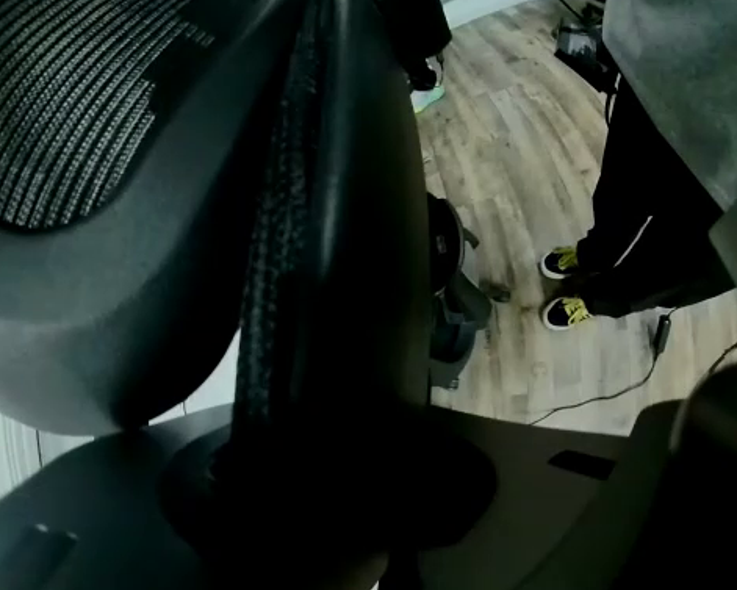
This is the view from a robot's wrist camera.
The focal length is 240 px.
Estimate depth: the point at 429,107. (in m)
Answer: 1.174
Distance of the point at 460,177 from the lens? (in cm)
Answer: 105.8
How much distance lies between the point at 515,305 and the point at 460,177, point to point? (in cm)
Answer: 63.1
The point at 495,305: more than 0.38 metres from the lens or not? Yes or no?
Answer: Yes
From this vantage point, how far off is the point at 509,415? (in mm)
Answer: 832
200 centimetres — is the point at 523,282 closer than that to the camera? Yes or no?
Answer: Yes
